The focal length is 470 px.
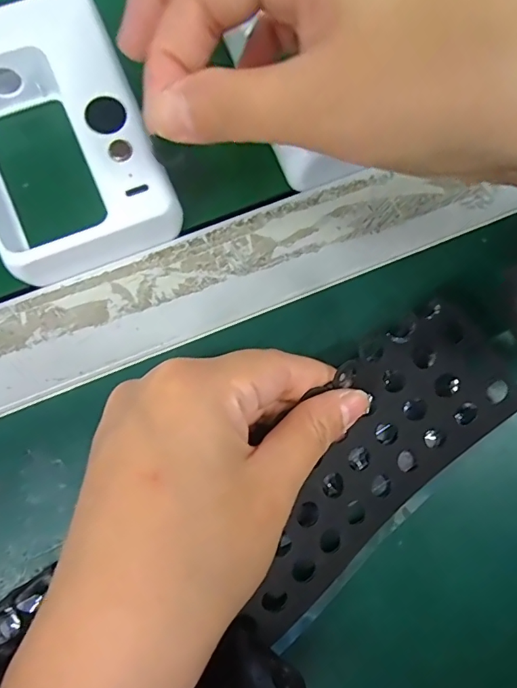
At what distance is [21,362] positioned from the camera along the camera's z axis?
179 millimetres

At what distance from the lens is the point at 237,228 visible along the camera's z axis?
19.6cm

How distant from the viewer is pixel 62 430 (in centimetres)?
17.5

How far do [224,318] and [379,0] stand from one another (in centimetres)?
10.7

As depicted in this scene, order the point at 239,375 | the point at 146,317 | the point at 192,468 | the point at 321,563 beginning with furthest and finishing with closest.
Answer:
the point at 146,317, the point at 321,563, the point at 239,375, the point at 192,468

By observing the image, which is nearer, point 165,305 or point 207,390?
point 207,390

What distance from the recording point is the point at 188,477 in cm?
11.0

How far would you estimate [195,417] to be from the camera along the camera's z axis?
4.62 inches

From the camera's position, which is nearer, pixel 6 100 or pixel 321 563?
pixel 321 563

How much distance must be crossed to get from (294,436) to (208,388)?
1.37 inches

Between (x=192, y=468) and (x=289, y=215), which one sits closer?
(x=192, y=468)

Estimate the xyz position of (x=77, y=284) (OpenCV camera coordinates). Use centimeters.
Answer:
(-7.0, -2.2, 18.7)

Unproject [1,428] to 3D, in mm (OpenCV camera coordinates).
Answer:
(-94, 32, 172)

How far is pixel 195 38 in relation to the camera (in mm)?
142

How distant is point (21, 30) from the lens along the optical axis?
185 millimetres

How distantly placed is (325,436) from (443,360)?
5.8 cm

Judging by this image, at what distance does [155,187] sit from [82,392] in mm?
80

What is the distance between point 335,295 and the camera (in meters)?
0.190

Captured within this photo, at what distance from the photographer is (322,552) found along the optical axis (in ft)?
0.526

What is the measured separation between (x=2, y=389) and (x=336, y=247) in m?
0.141

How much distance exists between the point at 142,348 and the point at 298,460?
0.080 meters

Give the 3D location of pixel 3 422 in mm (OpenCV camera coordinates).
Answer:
(-93, 30, 172)

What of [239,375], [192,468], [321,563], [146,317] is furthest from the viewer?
[146,317]
